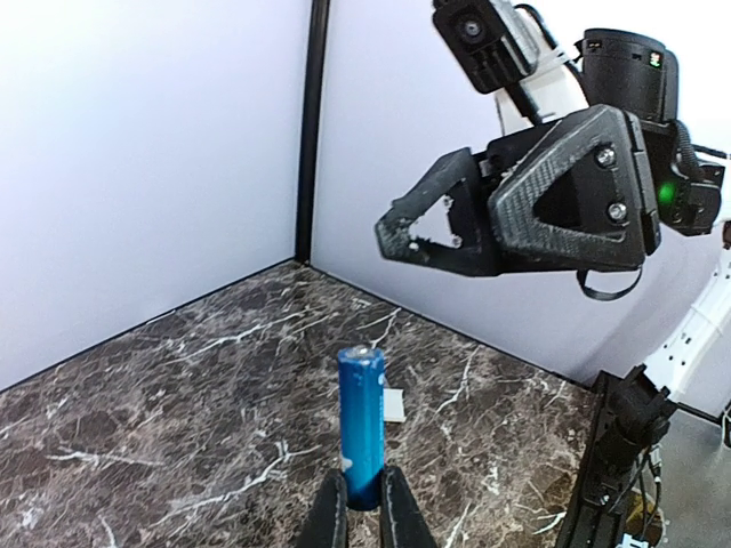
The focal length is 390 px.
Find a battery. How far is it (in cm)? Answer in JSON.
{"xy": [362, 422], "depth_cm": 8.6}
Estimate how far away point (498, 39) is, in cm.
14.8
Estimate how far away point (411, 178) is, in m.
0.763
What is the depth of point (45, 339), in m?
0.495
